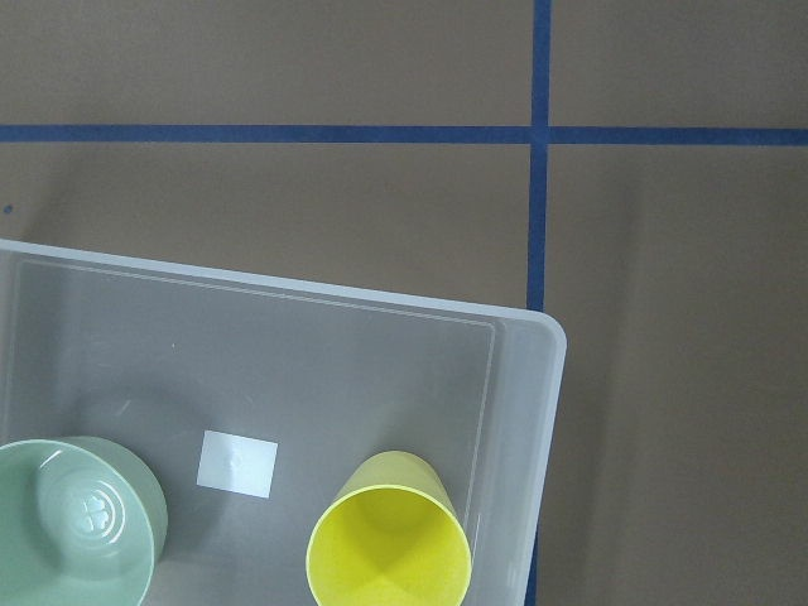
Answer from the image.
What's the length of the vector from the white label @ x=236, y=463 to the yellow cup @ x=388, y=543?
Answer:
10.3 cm.
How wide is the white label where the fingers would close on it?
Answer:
4.4 cm.
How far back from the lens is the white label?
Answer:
35.5 cm.
